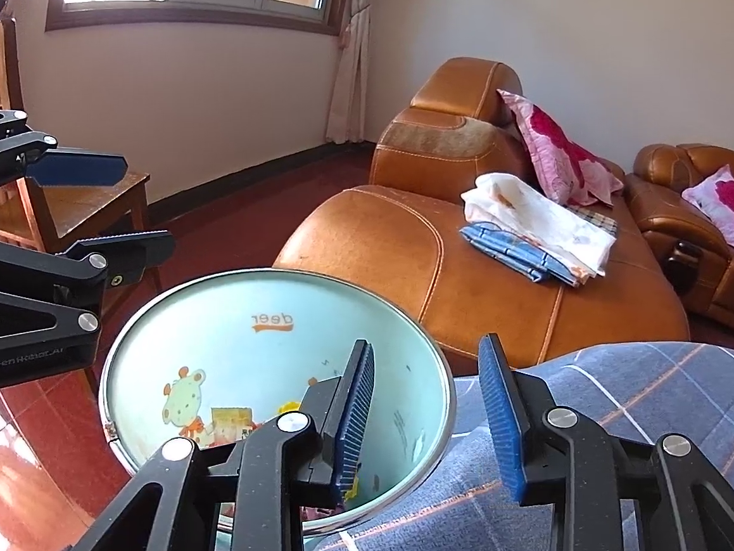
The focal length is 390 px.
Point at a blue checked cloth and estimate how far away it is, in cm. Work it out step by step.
Position in the image: (506, 247)
Opposite edges: (468, 225), (574, 286)
Span in the image = sqrt((574 - 468)^2 + (286 - 225)^2) = 122 px
Actual span: about 28.1 cm
Depth = focal length * actual span / span in the image = 390 * 28.1 / 122 = 89.8 cm
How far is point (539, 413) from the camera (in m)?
0.082
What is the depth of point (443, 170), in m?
1.128
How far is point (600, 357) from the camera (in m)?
0.264
